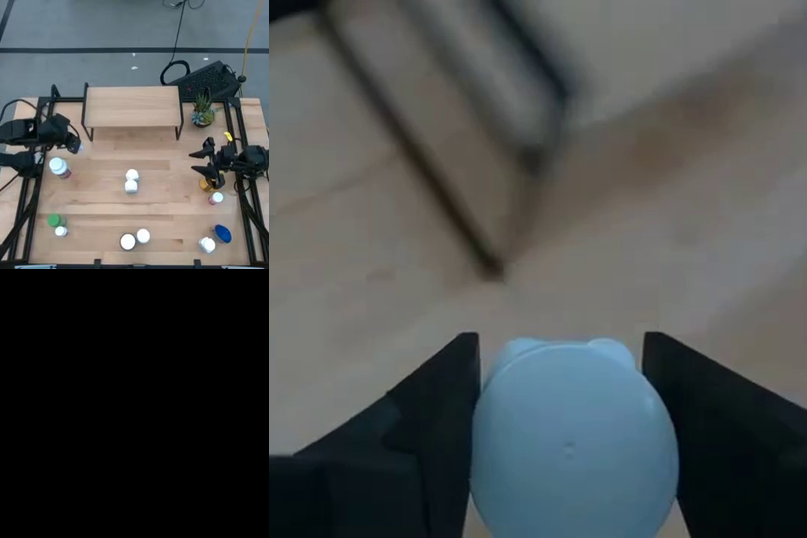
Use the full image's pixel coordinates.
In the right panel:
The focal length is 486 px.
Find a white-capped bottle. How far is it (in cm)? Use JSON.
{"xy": [574, 438], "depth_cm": 8.1}
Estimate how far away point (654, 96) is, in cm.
33.3
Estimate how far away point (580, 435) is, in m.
0.08
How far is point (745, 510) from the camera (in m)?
0.07
